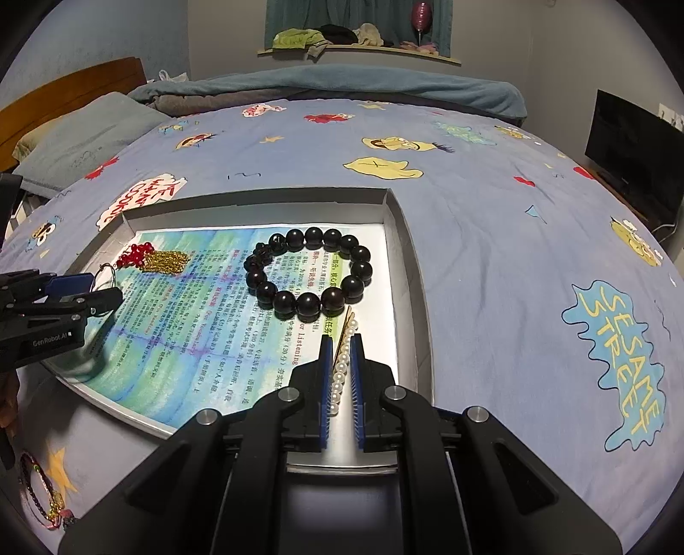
Operator: I need to know which is nearer the camera, the surface at (468,480) or the surface at (491,247). Reply in plain English.
Robot: Checking the surface at (468,480) against the surface at (491,247), the one with less depth is the surface at (468,480).
Operator: I need to know which is nearer the camera, the surface at (528,118) or the surface at (285,99). Reply in plain English.
Robot: Checking the surface at (528,118) against the surface at (285,99), the one with less depth is the surface at (285,99).
Operator: I need to know which is nearer the camera, the surface at (470,182) or the surface at (550,347). Reply in plain English.
Robot: Checking the surface at (470,182) against the surface at (550,347), the one with less depth is the surface at (550,347).
Operator: If I'm looking through this camera, how far away is the surface at (145,327)? Reply in plain English.
Robot: Looking through the camera, the surface at (145,327) is about 14.9 cm away.
